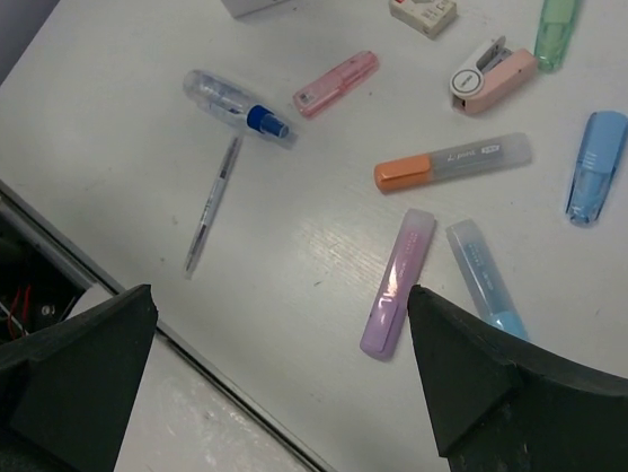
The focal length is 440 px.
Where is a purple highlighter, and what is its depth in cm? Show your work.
Pixel: (389, 312)
Edges: (374, 357), (422, 212)
Size in the image = √((422 - 374)² + (357 - 212)²) = 153 px
True size ≈ 11.7 cm
Depth = focal length × true size / size in the image = 440 × 11.7 / 153 = 33.6 cm
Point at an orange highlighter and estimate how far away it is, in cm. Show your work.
Pixel: (509, 150)
Edges: (374, 178), (528, 146)
Size in the image = √((528 - 374)² + (178 - 146)²) = 157 px
True size ≈ 11.9 cm
Depth = focal length × true size / size in the image = 440 × 11.9 / 157 = 33.4 cm
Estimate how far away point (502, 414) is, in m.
0.081
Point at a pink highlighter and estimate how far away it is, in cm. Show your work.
Pixel: (351, 73)
Edges: (297, 109), (375, 57)
Size in the image = √((375 - 297)² + (109 - 57)²) = 94 px
True size ≈ 8.5 cm
Depth = focal length × true size / size in the image = 440 × 8.5 / 94 = 39.8 cm
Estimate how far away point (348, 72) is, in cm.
40.5
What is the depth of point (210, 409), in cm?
36.7
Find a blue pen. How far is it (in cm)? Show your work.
Pixel: (496, 311)
Edges: (469, 291), (501, 277)
Size in the image = √((501 - 469)² + (291 - 277)²) = 35 px
True size ≈ 2.4 cm
Depth = focal length × true size / size in the image = 440 × 2.4 / 35 = 30.2 cm
